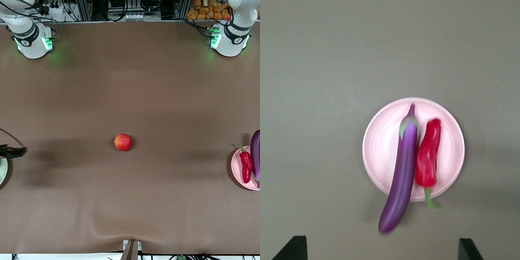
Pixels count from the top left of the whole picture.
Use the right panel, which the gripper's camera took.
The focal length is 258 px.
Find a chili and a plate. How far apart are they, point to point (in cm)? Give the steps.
Chili: pixel (428, 156), depth ~ 47.8 cm
Plate: pixel (381, 143), depth ~ 52.0 cm
Gap in the image plane ~ 9.3 cm
Depth gap = 52.0 - 47.8 = 4.2 cm
Straight-line distance = sqrt(gap in the image plane**2 + depth gap**2) = sqrt(9.3**2 + 4.2**2) = 10.2 cm
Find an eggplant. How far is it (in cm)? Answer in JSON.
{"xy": [402, 173], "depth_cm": 47.1}
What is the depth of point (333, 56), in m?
0.520
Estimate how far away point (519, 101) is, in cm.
49.0
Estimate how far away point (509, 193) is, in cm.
51.2
